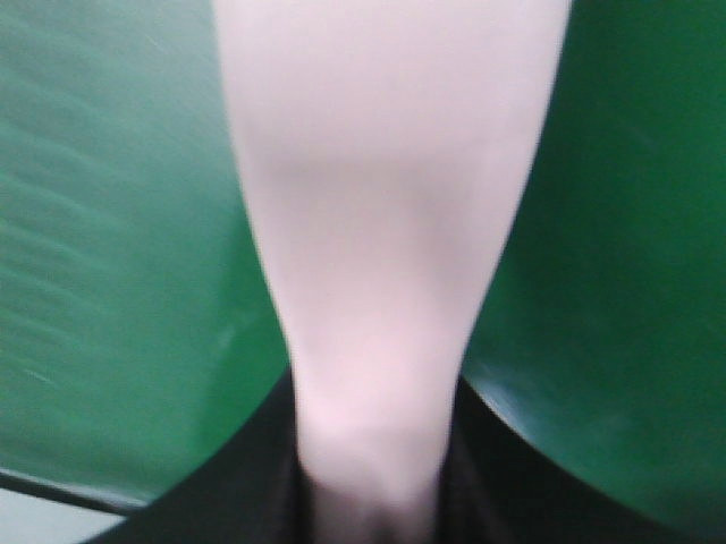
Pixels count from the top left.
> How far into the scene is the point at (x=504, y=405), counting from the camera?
Roughly 23.8 cm.
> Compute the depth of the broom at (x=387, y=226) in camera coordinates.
7.7 cm from the camera.
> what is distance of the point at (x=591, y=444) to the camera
24.2 cm.
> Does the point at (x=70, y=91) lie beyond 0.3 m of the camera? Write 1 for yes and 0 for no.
0
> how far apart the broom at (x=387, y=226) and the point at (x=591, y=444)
It's about 20.9 cm.
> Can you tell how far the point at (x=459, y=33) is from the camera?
About 7.3 cm.
